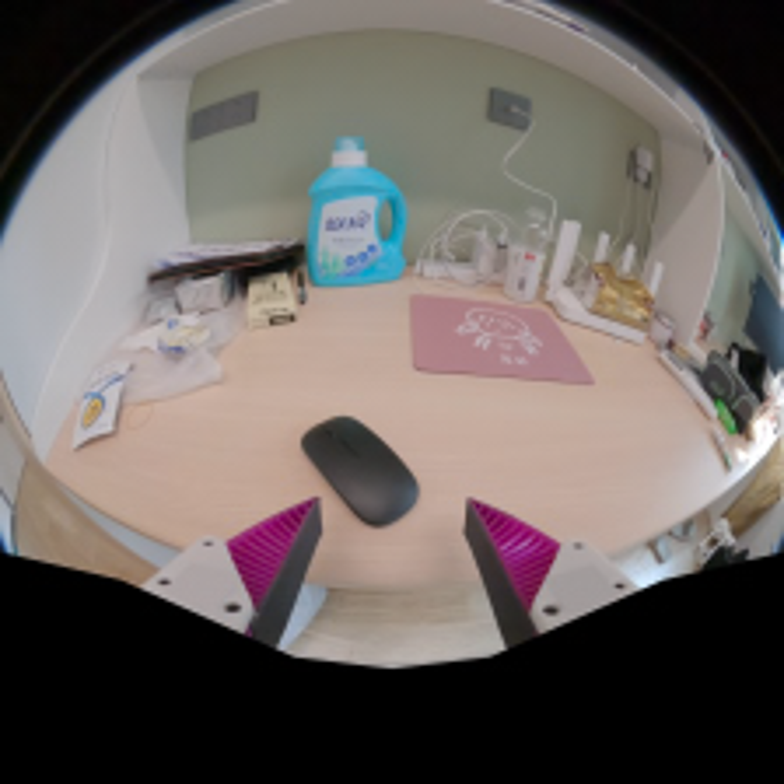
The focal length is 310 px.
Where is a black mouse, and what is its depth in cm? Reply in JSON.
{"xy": [379, 488], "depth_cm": 21.9}
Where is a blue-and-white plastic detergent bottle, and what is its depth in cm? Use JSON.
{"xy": [348, 246], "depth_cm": 47.4}
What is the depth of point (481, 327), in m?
0.442
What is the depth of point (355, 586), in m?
0.177
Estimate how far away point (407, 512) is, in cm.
22.4
